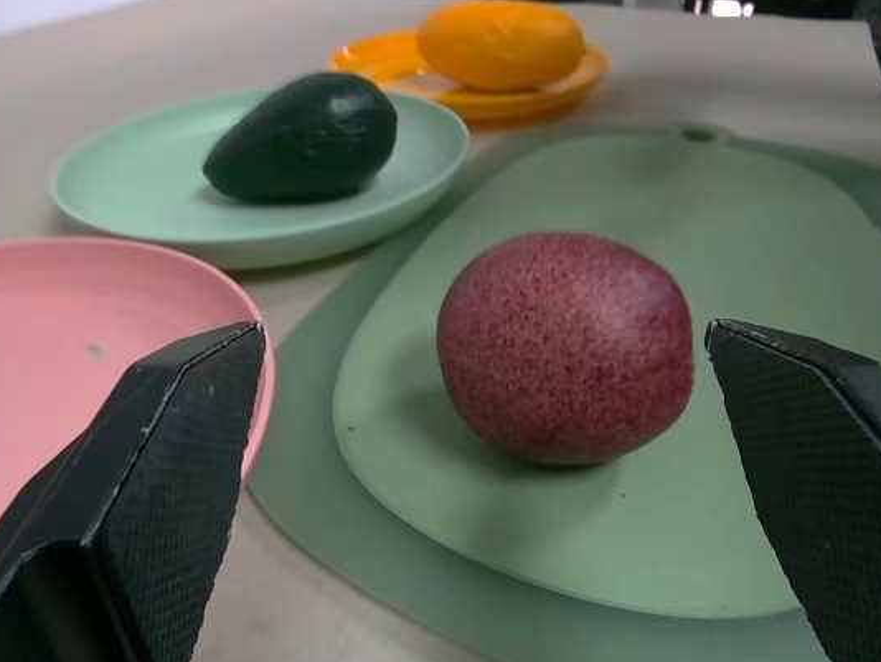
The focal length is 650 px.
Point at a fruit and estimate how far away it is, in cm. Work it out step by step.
Location: (565, 347)
Edges: (438, 349), (692, 349)
Size in the image = 692 - 438 = 254 px
True size: about 5.9 cm
Depth = focal length * true size / size in the image = 650 * 5.9 / 254 = 15.1 cm
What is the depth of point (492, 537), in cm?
14.8
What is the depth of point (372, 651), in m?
0.131
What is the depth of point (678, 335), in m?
0.149
